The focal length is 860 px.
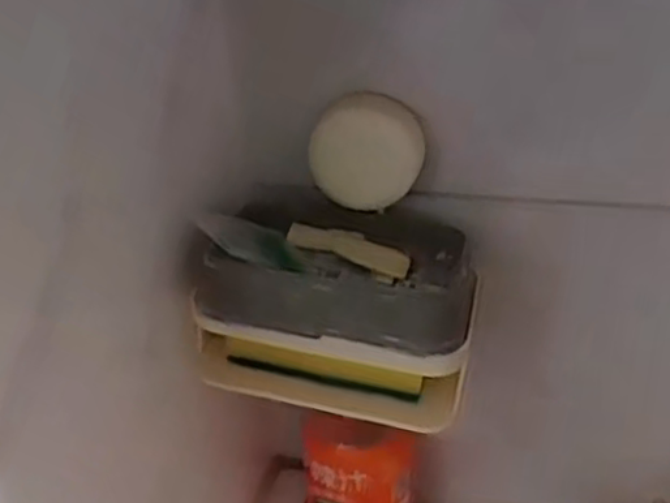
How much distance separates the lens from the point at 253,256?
1.349 ft

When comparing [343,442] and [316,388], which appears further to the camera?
[343,442]

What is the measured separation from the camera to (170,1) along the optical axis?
0.409 meters

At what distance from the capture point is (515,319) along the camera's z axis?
48.5cm

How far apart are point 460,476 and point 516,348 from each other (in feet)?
0.336

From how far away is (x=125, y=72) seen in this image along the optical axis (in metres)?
0.436

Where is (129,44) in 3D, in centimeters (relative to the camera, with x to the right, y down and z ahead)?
(-10.1, -10.2, 42.5)

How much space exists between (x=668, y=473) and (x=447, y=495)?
13.4 cm

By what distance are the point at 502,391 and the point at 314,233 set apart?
16.0 cm

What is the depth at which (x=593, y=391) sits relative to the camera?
19.84 inches

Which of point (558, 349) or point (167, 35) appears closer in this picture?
point (167, 35)

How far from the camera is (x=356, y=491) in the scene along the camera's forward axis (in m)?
0.479

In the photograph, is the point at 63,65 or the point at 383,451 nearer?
the point at 63,65

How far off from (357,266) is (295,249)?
0.035 metres

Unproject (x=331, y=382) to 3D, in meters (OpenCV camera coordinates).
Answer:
(-0.002, 0.065, 0.423)

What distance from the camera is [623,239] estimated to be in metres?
0.433

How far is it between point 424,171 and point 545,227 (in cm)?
6.7

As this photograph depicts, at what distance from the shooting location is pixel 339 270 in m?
0.429

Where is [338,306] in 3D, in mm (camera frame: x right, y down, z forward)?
(1, 24, 378)

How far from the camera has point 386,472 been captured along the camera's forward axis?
0.477 meters

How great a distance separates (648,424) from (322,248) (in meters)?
0.227
